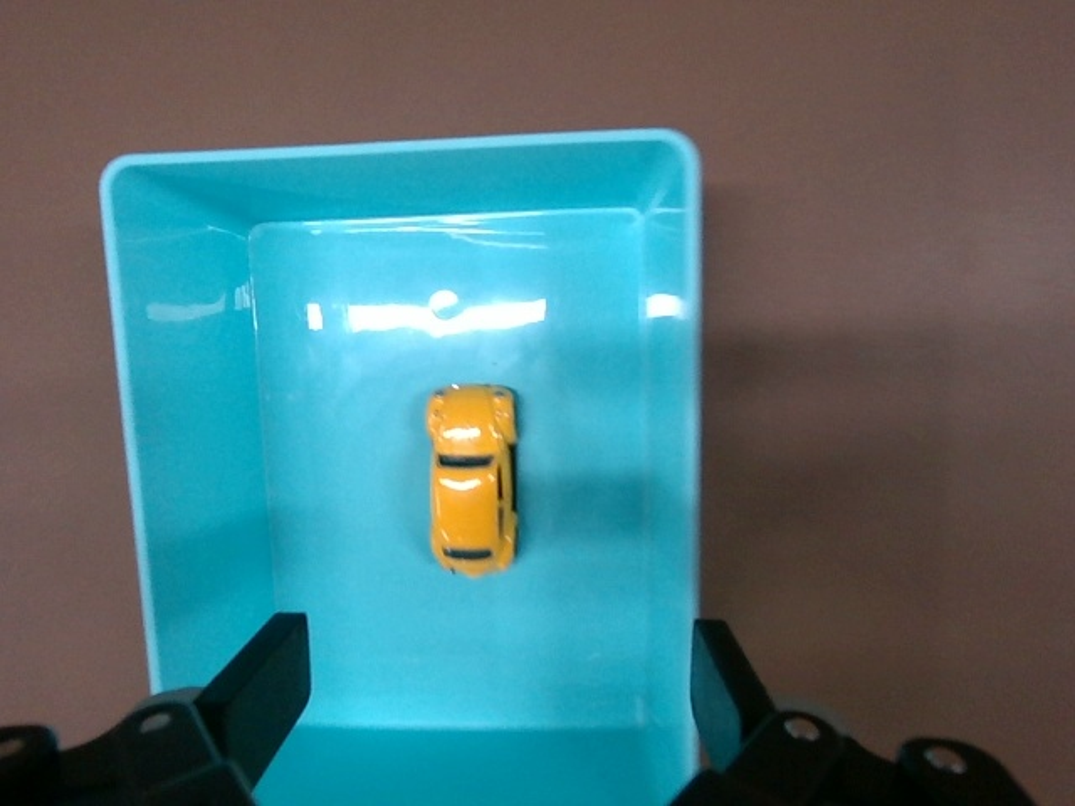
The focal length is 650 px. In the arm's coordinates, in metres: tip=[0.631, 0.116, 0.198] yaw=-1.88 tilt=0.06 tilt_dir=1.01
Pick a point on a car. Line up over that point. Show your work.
Car: pixel (469, 479)
Where the gripper would land: (547, 493)
Gap right in the image ≈ -0.038 m
Gap up in the image ≈ 0.014 m
Image right, in the arm's axes = (cos(yaw), sin(yaw)) = (cos(-1.88), sin(-1.88)) = (-0.304, -0.953)
Image up, in the arm's axes = (-sin(yaw), cos(yaw)) = (0.953, -0.304)
Move = gap right × image right + gap up × image up = -0.038 × (-0.304, -0.953) + 0.014 × (0.953, -0.304) = (0.025, 0.032) m
New position = tip + move = (0.631, 0.116) + (0.025, 0.032) = (0.656, 0.148) m
Length of the move = √(0.025² + 0.032²) = 0.041 m
Lined up already (within 0.02 m)? 0.041 ≥ 0.02, so no
